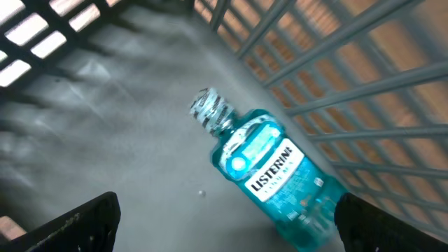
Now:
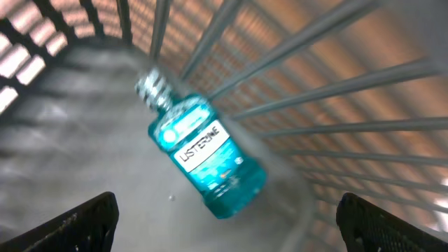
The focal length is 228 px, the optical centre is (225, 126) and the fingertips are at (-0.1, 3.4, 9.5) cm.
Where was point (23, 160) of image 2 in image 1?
[56, 114]
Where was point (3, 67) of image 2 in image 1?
[57, 5]
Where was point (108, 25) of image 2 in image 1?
out of view
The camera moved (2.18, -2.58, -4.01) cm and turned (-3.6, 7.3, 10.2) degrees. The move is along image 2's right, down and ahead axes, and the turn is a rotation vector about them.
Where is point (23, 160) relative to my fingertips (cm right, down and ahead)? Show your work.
In image 1: (56, 114)
Lens distortion: small
With the camera's turn undone = (56, 114) rotated by (3.6, -7.3, -10.2) degrees = (5, 134)
Disparity in y = 134 - 160 = -26 px
Pixels from centre = 134 - 126 = 8 px
Depth = (focal length * move down - pixels from centre * move ahead) / disparity = (228 * (-2.58) - 8 * (-4.01)) / (-26) = (-588.24 - (-32.08)) / (-26) = -556.16 / (-26) = 21.4 cm
Right of the camera: about -19.3 cm
Down from the camera: about 3.2 cm
Offset = (right, down, depth) - fingertips = (-19.3, 3.2, 21.4) - (-0.1, 3.4, 9.5) = (-19.2, -0.2, 11.9) cm
Between the fingers? no
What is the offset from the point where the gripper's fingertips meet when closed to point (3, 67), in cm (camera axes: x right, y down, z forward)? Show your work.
In image 1: (57, 5)
Lens distortion: small
With the camera's turn undone = (57, 5) rotated by (3.6, -7.3, -10.2) degrees = (-24, 10)
Disparity in y = 10 - 67 = -57 px
Pixels from centre = 10 - 126 = -116 px
Depth = (focal length * move down - pixels from centre * move ahead) / disparity = (228 * (-2.58) - (-116) * (-4.01)) / (-57) = (-588.24 - 465.16) / (-57) = -1053.4 / (-57) = 18.5 cm
Right of the camera: about -18.2 cm
Down from the camera: about -4.8 cm
Offset = (right, down, depth) - fingertips = (-18.2, -4.8, 18.5) - (-0.1, 3.4, 9.5) = (-18.1, -8.2, 9.0) cm
Between the fingers? no
